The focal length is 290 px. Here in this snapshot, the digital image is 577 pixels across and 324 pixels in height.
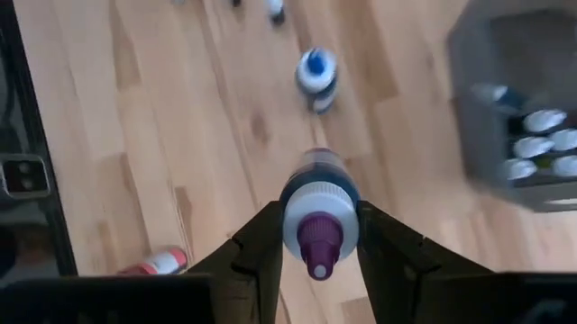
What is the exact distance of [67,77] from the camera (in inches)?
13.44

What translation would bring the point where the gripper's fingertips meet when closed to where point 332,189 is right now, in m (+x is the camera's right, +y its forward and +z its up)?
(0.003, -0.011, 0.010)

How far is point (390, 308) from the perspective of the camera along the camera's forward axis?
0.073 metres

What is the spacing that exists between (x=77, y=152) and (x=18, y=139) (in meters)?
0.057

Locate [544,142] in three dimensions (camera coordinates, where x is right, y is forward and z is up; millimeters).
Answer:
(216, 249, 18)

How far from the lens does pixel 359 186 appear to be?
0.305 m

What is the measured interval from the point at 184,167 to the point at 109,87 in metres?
0.131

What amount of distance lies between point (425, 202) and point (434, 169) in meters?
0.035

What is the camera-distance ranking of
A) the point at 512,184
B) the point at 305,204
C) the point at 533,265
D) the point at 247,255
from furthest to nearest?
the point at 533,265 > the point at 512,184 > the point at 305,204 > the point at 247,255

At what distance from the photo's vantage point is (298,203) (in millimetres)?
95

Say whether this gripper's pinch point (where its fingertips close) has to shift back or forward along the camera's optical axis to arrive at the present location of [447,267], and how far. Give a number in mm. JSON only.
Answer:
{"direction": "back", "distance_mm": 50}

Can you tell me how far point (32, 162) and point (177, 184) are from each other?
0.159 metres

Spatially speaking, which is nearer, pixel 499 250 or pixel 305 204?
pixel 305 204

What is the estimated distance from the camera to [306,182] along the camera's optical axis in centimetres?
10.7

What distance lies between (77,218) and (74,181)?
0.141ft

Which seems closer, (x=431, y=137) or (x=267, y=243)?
(x=267, y=243)

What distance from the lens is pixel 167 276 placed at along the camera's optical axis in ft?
0.114

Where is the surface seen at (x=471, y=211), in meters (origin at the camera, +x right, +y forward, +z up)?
(0.180, 0.293, -0.049)

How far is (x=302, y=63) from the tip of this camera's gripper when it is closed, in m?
0.141

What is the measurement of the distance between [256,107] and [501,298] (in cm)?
29.8

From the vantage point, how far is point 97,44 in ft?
1.113

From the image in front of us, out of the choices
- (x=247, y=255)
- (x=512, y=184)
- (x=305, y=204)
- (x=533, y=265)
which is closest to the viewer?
(x=247, y=255)

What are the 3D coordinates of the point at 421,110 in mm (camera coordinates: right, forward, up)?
(133, 302, 55)

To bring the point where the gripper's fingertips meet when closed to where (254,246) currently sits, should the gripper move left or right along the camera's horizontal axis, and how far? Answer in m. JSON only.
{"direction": "left", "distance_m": 0.020}

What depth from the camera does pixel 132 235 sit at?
32.8cm

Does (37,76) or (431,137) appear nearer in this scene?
(431,137)

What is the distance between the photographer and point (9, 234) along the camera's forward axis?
1.079ft
